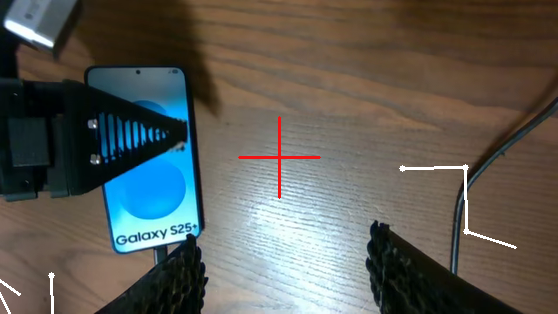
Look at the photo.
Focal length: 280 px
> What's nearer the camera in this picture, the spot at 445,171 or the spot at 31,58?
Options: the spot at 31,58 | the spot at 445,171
the spot at 445,171
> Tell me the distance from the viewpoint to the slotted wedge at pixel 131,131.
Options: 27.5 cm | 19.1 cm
19.1 cm
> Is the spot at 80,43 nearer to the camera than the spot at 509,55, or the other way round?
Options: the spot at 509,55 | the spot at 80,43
the spot at 509,55
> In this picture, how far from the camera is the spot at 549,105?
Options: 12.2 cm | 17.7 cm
17.7 cm
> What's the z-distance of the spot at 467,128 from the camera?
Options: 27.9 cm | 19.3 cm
19.3 cm
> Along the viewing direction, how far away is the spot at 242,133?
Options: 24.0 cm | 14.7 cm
24.0 cm
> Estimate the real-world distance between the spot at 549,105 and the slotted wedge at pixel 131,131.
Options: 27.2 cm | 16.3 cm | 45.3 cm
27.2 cm
